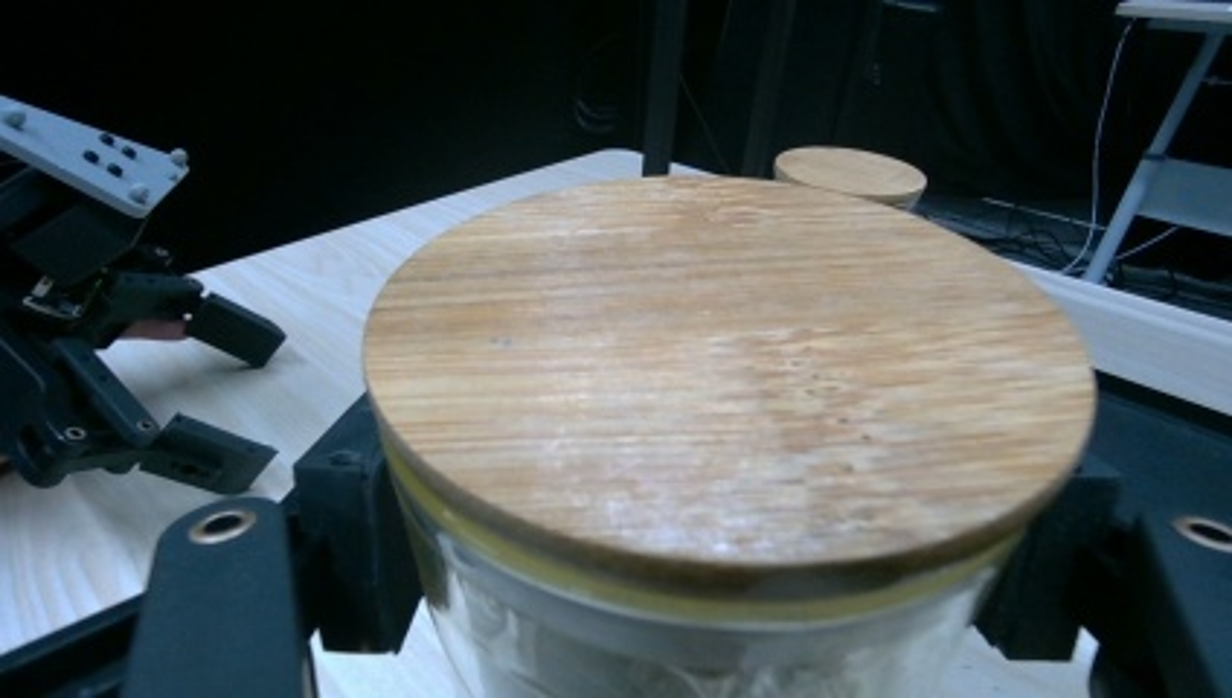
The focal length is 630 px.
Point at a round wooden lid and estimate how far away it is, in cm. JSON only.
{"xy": [858, 173], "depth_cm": 28.5}
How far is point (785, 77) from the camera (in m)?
1.575
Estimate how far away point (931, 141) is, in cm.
207.5
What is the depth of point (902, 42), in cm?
171.0
